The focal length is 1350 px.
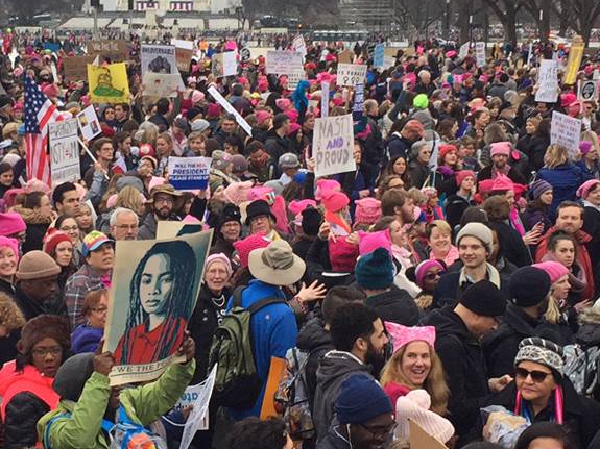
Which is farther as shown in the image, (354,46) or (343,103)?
(354,46)

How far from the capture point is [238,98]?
26.3 meters

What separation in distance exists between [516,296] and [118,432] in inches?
94.3

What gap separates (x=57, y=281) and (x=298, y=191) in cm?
540

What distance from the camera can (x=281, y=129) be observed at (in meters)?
19.0

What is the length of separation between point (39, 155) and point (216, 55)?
2785 cm

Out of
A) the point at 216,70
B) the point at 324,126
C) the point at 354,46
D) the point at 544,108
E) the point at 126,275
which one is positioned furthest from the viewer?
the point at 354,46

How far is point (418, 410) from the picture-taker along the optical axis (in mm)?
5310

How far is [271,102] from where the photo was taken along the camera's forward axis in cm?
2287

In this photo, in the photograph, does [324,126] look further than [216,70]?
No

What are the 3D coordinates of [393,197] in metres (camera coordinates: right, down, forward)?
(0.69, -0.20, 10.30)

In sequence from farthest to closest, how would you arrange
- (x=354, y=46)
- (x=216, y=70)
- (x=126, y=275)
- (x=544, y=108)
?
(x=354, y=46) > (x=216, y=70) > (x=544, y=108) > (x=126, y=275)

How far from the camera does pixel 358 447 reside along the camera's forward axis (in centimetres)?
525

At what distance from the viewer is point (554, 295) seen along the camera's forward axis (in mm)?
8044

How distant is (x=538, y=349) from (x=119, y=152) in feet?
37.9

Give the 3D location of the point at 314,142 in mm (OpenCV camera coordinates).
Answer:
(128, -792, 13295)

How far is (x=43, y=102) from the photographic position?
14.2 meters

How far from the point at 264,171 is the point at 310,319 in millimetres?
7495

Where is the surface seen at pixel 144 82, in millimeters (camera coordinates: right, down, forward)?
(-2708, -2462, 23539)

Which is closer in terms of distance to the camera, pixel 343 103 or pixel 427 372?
pixel 427 372

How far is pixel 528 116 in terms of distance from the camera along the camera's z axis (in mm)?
21180

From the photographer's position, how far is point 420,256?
9.83 meters

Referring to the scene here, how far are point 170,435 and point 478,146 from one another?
9434mm
